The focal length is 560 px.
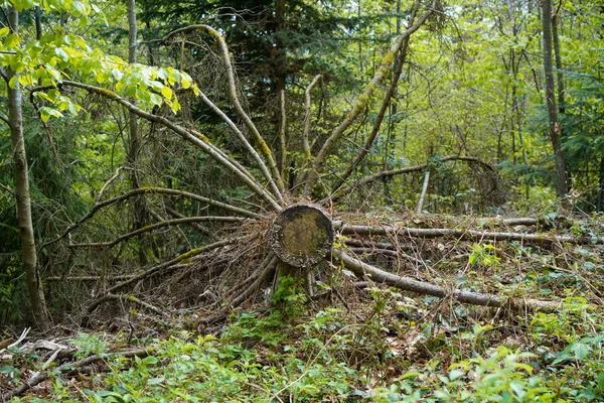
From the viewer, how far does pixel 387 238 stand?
6691mm

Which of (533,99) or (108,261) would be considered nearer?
(108,261)

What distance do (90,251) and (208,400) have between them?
4.89 meters

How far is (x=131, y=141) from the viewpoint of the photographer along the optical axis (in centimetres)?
855

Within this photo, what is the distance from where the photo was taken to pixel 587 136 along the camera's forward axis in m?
9.74

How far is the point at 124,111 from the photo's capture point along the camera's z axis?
8.40 metres

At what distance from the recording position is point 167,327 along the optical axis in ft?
18.7

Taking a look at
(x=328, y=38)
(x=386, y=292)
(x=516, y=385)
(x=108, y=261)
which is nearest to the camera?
(x=516, y=385)

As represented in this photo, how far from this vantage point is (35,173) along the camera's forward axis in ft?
28.5

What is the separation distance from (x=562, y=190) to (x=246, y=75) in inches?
237

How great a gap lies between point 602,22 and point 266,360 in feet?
32.1

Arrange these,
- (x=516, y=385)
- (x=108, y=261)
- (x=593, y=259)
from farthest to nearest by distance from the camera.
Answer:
(x=108, y=261) → (x=593, y=259) → (x=516, y=385)

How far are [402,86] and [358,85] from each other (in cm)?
445

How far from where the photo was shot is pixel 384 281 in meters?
5.43

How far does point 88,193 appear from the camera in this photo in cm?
1273

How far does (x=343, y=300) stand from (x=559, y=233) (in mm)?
3203

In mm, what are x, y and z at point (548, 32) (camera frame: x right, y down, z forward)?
(4186, -2868, 9539)

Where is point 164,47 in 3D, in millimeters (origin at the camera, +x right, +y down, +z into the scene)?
(-2128, -2378, 8688)

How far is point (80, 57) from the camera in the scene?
5.30m

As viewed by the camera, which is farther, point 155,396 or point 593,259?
point 593,259

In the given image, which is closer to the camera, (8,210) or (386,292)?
(386,292)

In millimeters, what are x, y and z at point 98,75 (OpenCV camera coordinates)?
(-1962, -1216, 5398)

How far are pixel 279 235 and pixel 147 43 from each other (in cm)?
478
